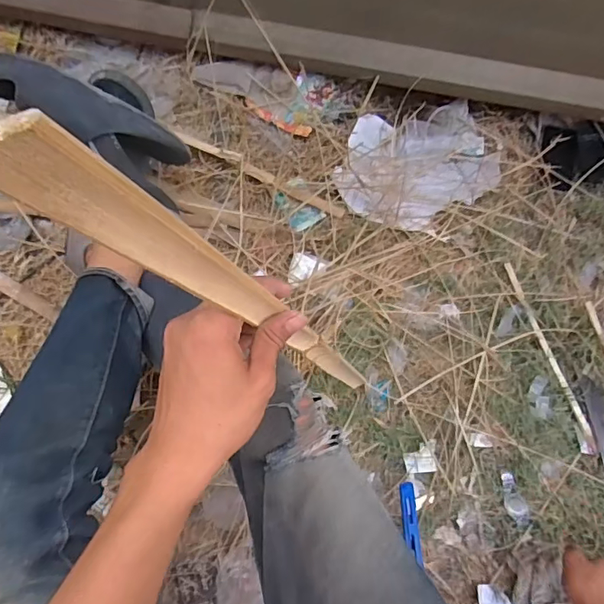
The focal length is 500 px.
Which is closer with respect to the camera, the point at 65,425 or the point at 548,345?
the point at 65,425

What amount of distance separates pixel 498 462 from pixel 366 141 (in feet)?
1.943

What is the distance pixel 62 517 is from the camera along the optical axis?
0.448 metres

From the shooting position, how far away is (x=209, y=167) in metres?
0.899

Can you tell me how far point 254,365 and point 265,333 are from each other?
0.083 ft

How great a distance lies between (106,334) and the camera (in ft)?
1.994

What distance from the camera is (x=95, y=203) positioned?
0.171 m

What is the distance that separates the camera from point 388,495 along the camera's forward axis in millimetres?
744

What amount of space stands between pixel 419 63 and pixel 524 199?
31.6 centimetres

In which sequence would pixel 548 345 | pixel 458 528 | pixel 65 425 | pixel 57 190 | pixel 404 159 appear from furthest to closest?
pixel 404 159
pixel 548 345
pixel 458 528
pixel 65 425
pixel 57 190

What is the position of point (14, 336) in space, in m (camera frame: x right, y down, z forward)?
(-0.455, 0.056, 0.783)

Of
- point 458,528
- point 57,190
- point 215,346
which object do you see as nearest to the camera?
point 57,190

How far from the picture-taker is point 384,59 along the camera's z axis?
96.3 cm

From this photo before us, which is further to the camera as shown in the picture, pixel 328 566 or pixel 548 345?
pixel 548 345

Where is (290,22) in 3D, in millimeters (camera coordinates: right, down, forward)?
(-20, -490, 927)

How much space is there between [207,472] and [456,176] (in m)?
0.766

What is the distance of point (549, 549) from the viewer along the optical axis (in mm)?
680

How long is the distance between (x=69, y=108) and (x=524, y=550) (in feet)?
2.843

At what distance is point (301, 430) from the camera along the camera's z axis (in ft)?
1.607

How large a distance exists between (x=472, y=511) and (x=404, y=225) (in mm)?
465

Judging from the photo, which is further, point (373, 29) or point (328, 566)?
point (373, 29)

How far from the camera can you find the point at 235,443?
308 millimetres

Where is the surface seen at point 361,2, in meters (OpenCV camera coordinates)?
(0.101, -0.509, 0.902)
